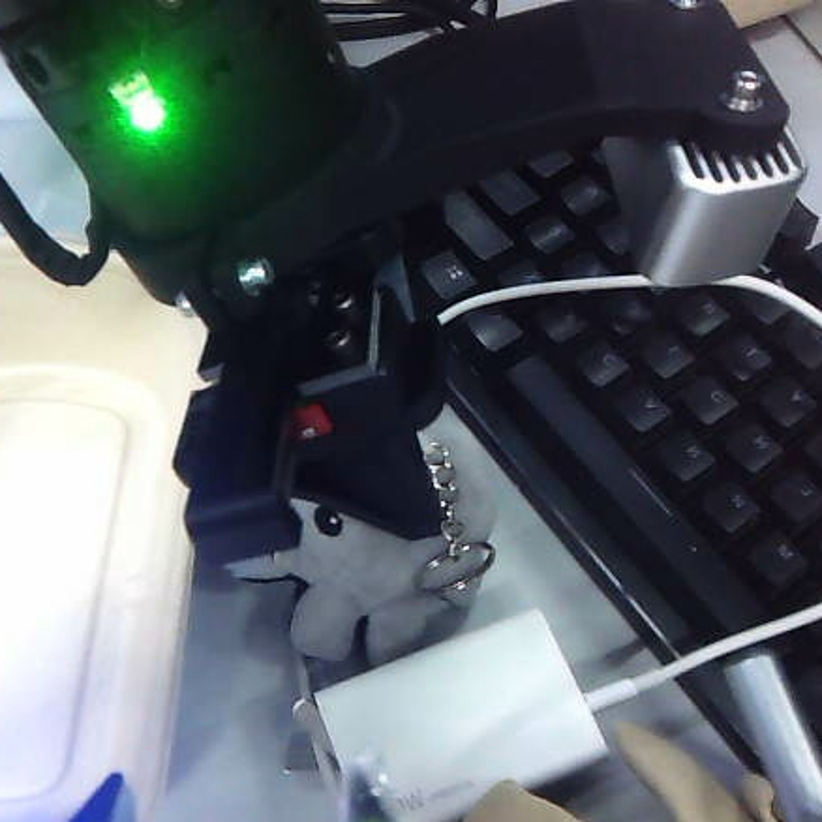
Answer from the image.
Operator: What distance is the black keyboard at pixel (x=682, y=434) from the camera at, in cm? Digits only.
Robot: 26.3
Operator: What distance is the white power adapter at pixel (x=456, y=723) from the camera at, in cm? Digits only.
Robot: 22.3
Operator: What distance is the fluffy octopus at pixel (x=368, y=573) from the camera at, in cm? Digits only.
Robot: 23.5
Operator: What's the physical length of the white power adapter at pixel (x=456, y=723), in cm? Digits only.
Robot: 5.6
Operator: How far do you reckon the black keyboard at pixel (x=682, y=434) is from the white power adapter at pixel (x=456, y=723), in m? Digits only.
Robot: 0.115
